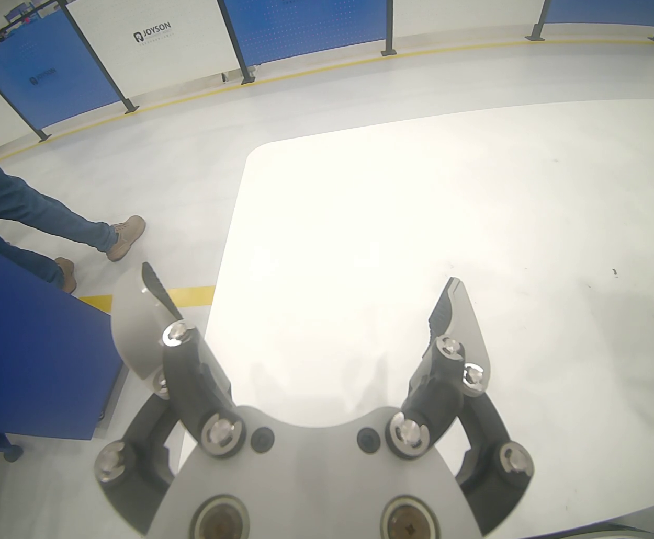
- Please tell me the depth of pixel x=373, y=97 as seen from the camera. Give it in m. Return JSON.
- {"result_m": 2.006}
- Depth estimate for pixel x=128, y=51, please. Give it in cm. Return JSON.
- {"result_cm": 233.0}
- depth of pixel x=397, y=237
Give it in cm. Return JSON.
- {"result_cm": 34.1}
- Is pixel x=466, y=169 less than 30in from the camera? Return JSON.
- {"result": true}
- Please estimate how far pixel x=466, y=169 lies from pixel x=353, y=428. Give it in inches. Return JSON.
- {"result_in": 17.6}
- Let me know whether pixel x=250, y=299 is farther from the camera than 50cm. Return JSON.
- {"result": false}
